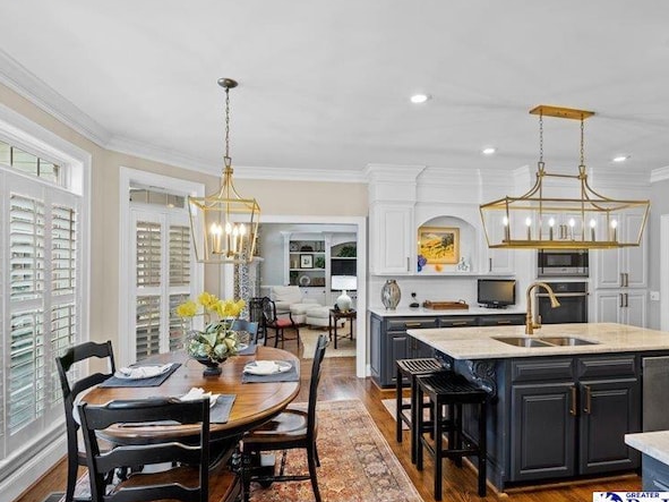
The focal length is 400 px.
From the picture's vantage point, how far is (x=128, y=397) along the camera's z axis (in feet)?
6.86

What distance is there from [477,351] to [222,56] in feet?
7.81

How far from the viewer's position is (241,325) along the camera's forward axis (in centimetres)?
359

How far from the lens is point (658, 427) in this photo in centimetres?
268

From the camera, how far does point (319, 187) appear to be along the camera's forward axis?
206 inches

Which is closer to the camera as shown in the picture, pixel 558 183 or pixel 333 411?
pixel 333 411

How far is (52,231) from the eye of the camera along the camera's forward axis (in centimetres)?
308

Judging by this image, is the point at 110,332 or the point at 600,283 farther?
the point at 600,283

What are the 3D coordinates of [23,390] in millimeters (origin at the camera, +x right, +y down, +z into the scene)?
(-2079, 932, 2717)

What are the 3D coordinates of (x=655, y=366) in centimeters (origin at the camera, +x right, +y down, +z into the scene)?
(221, 79, 268)

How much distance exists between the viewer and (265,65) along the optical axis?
2.48m

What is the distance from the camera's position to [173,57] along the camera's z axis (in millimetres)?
2403

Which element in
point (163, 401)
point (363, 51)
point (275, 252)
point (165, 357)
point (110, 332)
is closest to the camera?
point (163, 401)

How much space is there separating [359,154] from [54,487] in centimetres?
383

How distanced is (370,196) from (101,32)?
11.5 ft

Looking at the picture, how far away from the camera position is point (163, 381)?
92.8 inches

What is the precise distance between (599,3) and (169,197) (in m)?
4.20

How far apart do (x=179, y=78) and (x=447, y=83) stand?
1782mm

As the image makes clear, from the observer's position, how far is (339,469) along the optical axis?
2835mm

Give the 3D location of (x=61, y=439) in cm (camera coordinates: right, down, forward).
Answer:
(-210, 145, 312)

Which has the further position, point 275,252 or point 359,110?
point 275,252

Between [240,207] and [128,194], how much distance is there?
1302 millimetres

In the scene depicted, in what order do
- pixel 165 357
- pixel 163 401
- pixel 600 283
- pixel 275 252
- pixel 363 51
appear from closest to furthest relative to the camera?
pixel 163 401 < pixel 363 51 < pixel 165 357 < pixel 600 283 < pixel 275 252
